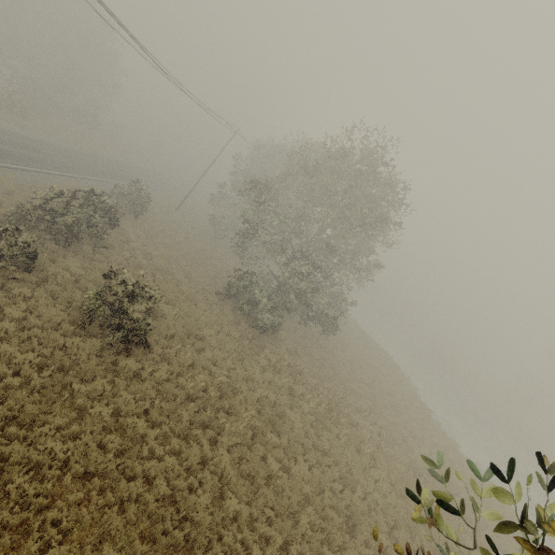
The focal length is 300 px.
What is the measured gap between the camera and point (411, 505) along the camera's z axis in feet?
46.5

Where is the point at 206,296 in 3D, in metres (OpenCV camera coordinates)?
(-4.87, 1.28, 20.57)

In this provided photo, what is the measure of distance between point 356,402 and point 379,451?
13.2 ft

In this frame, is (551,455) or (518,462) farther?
(551,455)

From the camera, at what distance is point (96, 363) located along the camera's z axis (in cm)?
1070

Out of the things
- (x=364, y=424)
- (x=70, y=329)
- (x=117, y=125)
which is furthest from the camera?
(x=117, y=125)

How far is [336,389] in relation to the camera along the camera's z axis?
20145mm

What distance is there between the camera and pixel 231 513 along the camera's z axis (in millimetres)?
8840

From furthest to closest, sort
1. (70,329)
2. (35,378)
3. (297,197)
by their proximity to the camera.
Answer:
(297,197)
(70,329)
(35,378)

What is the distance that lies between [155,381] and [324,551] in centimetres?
790

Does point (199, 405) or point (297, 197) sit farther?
point (297, 197)

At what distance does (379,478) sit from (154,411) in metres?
11.5

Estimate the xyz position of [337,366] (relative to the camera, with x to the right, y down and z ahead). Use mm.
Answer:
(4799, 7033, 23764)

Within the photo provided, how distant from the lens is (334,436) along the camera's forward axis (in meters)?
15.3

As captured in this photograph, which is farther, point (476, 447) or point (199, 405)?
point (476, 447)

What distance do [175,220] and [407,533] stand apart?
98.6 ft

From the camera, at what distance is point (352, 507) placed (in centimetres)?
1161

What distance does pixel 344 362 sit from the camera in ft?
82.8

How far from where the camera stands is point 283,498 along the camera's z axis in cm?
1078
